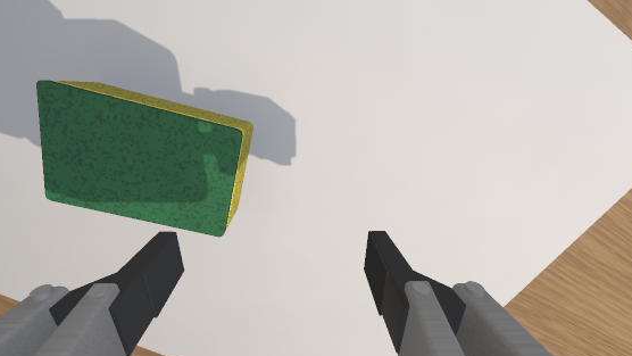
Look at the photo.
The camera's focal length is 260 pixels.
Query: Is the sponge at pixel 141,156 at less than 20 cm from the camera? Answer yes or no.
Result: yes
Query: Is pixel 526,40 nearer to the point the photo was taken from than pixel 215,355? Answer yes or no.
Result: yes
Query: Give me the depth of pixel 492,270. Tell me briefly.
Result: It's roughly 21.5 cm from the lens.
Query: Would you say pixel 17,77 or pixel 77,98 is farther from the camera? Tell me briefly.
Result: Pixel 17,77 is further.
